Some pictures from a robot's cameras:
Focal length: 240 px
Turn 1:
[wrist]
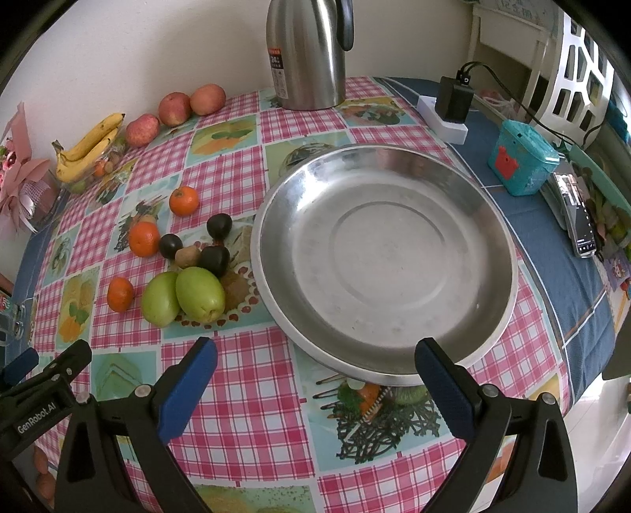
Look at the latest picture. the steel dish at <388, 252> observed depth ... 8.2 inches
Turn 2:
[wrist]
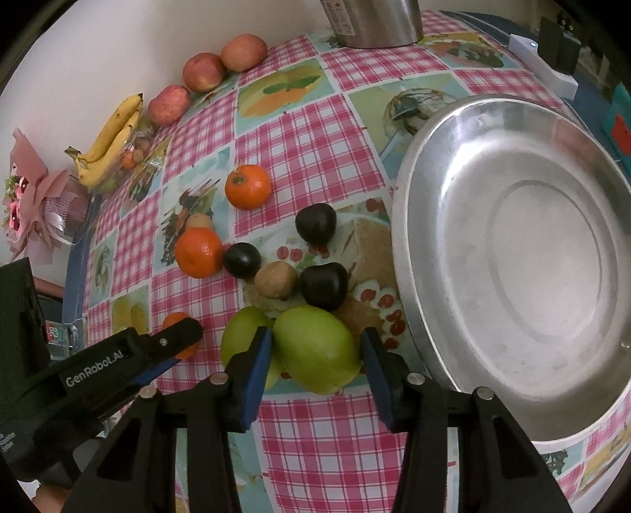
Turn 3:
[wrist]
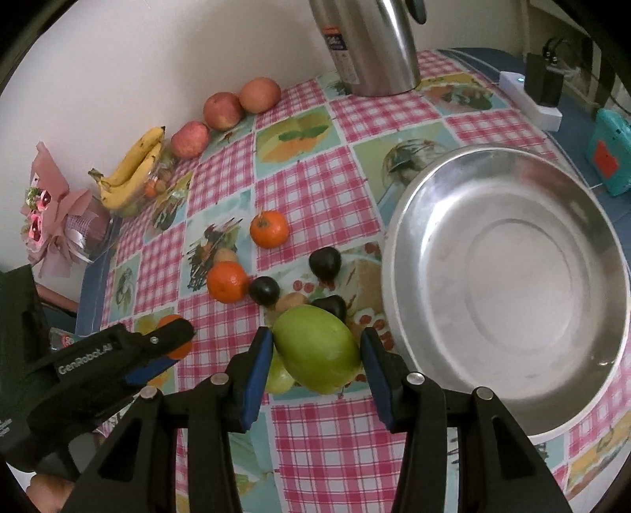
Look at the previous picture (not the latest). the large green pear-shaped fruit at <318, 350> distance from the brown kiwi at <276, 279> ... 2.1 inches
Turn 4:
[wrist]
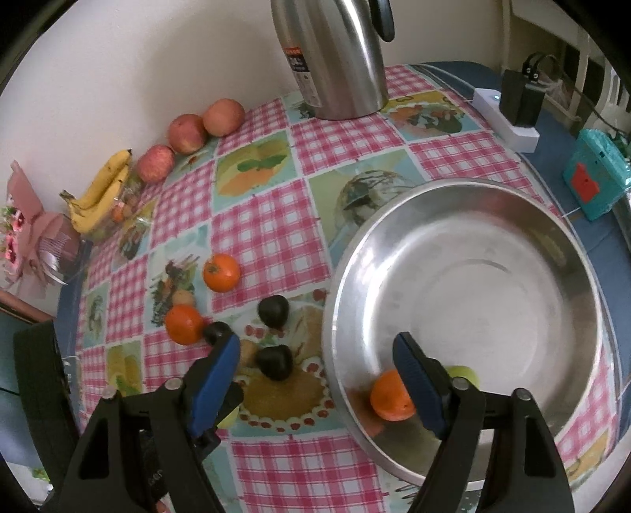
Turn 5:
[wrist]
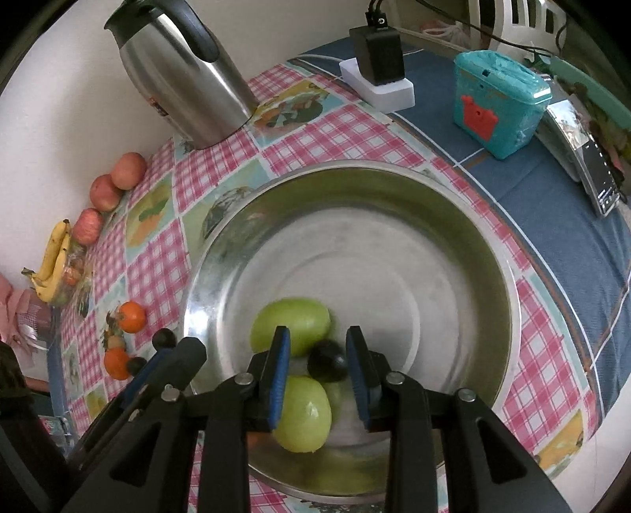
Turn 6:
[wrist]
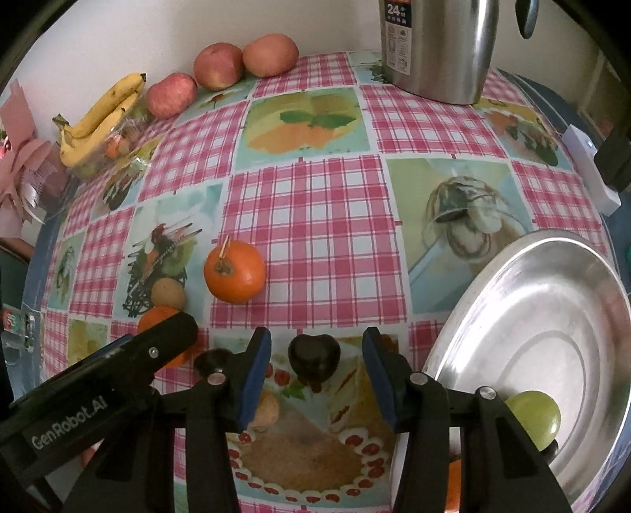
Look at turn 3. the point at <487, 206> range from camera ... 6.5 inches
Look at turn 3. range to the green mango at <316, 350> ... 4.3 inches
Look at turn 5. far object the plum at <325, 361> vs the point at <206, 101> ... the point at <206, 101>
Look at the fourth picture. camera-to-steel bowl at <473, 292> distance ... 6.3 inches
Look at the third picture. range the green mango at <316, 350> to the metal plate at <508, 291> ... 5.9 inches
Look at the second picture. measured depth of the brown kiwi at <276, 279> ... 5.6 inches
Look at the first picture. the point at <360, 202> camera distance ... 9.3 inches
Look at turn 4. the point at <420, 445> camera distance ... 4.8 inches
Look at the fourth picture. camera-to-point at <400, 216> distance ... 6.8 inches
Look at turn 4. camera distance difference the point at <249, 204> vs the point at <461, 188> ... 3.9 inches
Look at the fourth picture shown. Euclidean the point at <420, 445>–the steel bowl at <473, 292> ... 4.8 inches
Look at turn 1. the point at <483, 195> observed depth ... 7.5 inches
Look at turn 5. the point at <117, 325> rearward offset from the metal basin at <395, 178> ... 3.7 inches
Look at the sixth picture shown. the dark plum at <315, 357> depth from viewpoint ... 4.4 inches
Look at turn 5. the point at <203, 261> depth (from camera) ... 7.0 inches
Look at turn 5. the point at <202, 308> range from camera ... 6.9 inches
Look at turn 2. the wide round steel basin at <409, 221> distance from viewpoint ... 4.4 inches
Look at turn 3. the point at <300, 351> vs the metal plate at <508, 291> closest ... the point at <300, 351>
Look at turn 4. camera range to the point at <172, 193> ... 12.9 inches
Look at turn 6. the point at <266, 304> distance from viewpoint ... 5.6 inches
